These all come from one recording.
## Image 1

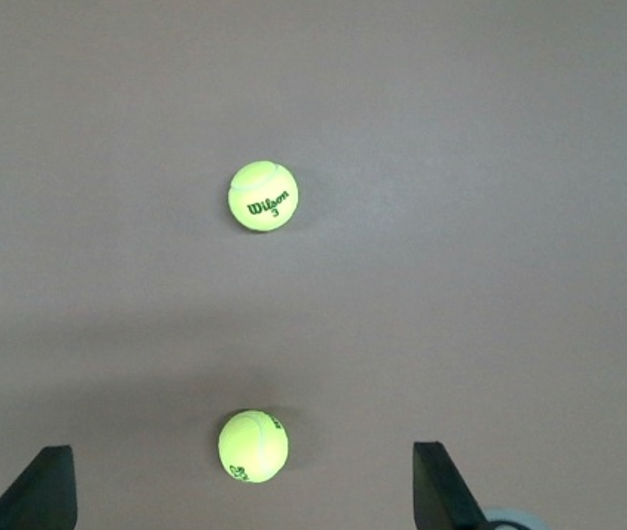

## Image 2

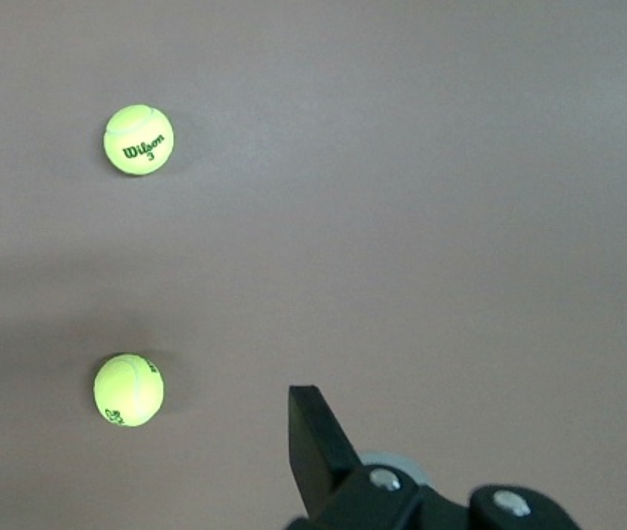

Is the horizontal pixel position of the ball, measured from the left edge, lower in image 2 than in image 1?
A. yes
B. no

A

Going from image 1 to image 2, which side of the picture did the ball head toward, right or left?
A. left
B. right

A

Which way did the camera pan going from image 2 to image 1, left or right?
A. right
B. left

B

